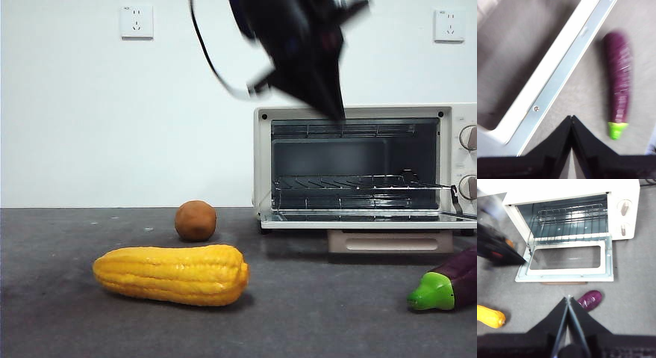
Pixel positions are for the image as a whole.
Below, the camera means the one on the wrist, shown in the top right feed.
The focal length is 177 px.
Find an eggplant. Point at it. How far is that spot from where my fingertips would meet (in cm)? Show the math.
Where the fingertips would meet: at (572, 128), depth ≈ 12.3 cm
Eggplant: at (617, 82), depth ≈ 27.5 cm
Forward = object depth − fingertip depth = 27.5 − 12.3 = 15.2 cm
Right of the fingertips ≈ 7.2 cm
Down from the fingertips ≈ -3.3 cm
Total distance = √(forward² + right² + down²) = √(15.2² + 7.2² + (-3.3)²) = 17.1 cm
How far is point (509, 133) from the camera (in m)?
0.226
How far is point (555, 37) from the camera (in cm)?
29.4
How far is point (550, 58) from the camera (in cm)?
24.7
